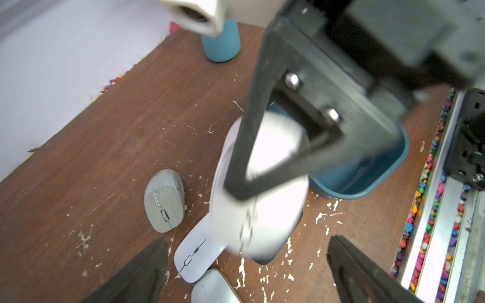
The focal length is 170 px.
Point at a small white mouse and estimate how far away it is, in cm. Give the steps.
Pixel: (164, 192)
Edges: (144, 201), (184, 200)
Span in pixels = sqrt((184 - 144)^2 + (201 - 200)^2) = 40 px
Actual span ≈ 6.6 cm
Depth = focal length * actual span / span in pixels = 170 * 6.6 / 40 = 28.1 cm
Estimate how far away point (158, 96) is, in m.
0.428
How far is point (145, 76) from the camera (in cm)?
46.4
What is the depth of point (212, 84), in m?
0.425
